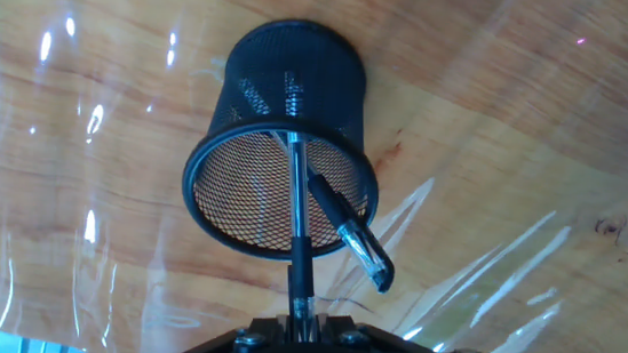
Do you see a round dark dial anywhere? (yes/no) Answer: No
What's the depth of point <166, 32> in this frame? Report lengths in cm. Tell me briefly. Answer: Roughly 28.9 centimeters from the viewpoint.
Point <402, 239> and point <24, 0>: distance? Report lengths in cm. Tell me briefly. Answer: Just about 28.8 centimeters.
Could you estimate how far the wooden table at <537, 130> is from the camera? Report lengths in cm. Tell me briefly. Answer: It's roughly 31.8 centimeters from the lens.
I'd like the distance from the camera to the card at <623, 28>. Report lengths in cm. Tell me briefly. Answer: This image doesn't seem to have a card in it.
